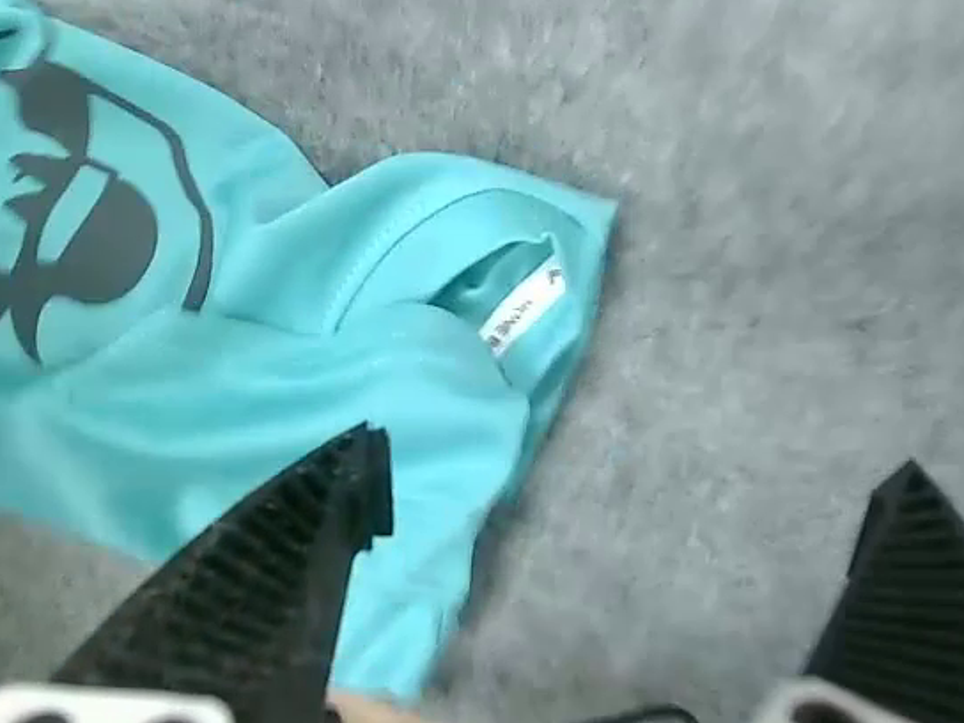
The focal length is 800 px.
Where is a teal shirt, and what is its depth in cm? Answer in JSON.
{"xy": [238, 365], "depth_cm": 24.0}
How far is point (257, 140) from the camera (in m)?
0.231
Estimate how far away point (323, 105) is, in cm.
23.0
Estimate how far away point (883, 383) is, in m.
0.240
